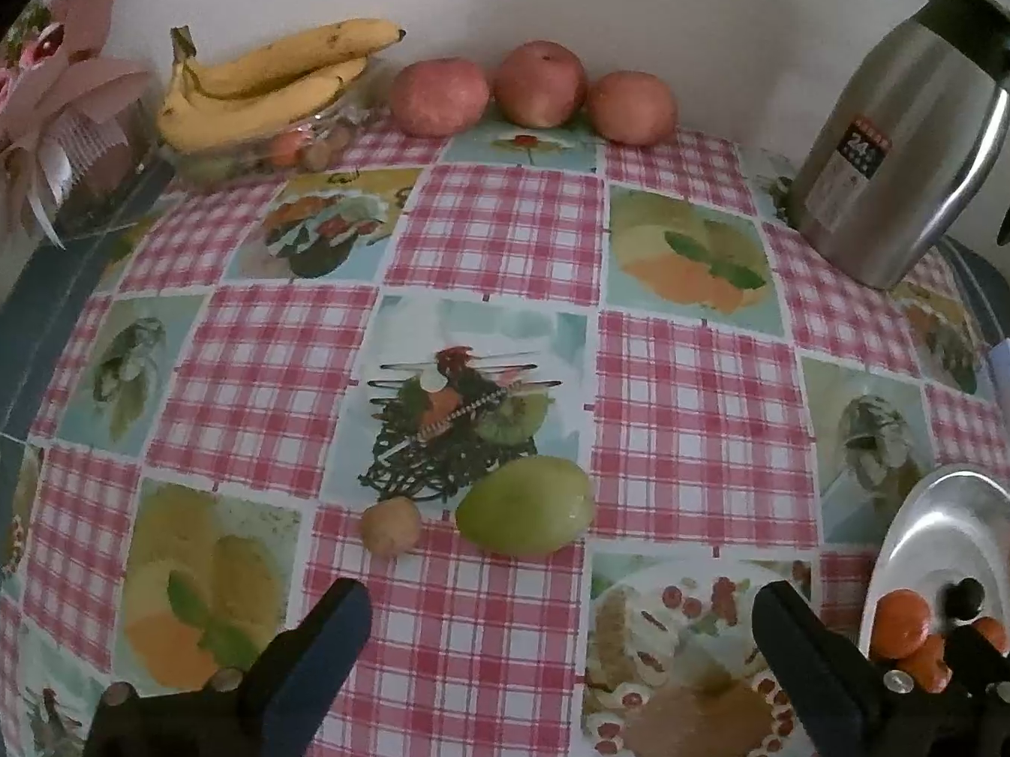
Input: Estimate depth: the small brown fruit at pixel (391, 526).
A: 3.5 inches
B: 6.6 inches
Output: B
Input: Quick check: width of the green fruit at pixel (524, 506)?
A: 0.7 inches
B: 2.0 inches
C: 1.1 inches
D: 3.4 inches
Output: B
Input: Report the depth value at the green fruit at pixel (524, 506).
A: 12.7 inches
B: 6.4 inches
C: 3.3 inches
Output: B
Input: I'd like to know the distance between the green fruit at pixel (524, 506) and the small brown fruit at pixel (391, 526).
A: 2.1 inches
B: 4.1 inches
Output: A
